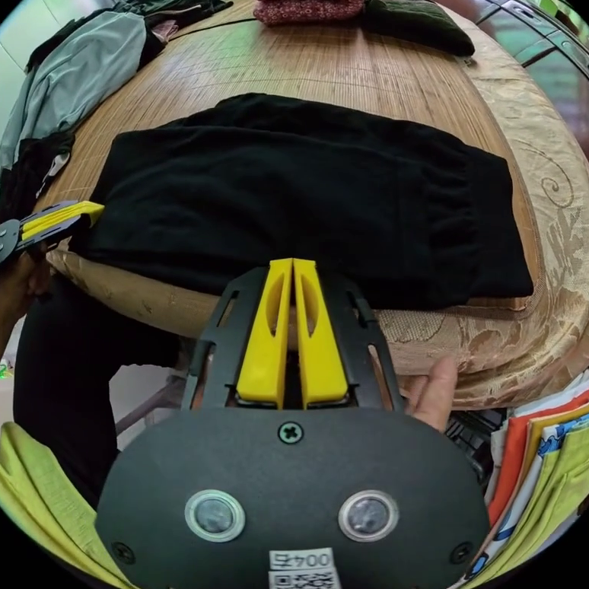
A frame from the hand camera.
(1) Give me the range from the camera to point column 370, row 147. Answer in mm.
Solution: 175 millimetres.
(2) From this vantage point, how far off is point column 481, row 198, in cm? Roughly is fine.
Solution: 15 centimetres.
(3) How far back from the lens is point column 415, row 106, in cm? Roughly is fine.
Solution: 19 centimetres.
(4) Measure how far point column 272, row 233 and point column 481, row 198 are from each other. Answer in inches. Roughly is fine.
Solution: 8 inches.
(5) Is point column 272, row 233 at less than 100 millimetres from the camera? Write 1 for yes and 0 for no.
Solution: 0
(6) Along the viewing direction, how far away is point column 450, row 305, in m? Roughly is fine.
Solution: 0.15 metres.
